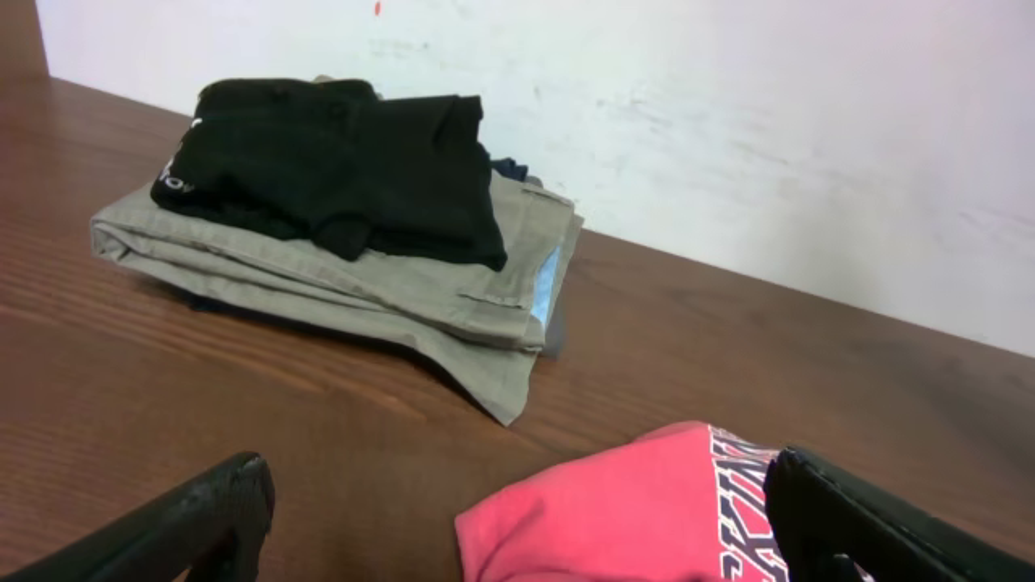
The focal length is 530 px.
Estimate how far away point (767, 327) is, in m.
0.539
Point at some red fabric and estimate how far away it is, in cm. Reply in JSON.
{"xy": [555, 544], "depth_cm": 24.8}
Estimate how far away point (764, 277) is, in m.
0.632
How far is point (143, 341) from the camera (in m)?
0.305
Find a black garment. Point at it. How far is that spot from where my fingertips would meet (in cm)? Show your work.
Where the fingertips would meet: at (517, 477), depth ≈ 9.5 cm
Black garment: at (332, 167), depth ≈ 33.3 cm
Ahead = object depth − fingertip depth = 33.3 − 9.5 = 23.8 cm
Right of the fingertips ≈ -12.0 cm
Down from the fingertips ≈ -11.3 cm
Straight-line distance = √(ahead² + right² + down²) = √(23.8² + (-12.0)² + (-11.3)²) = 29.0 cm
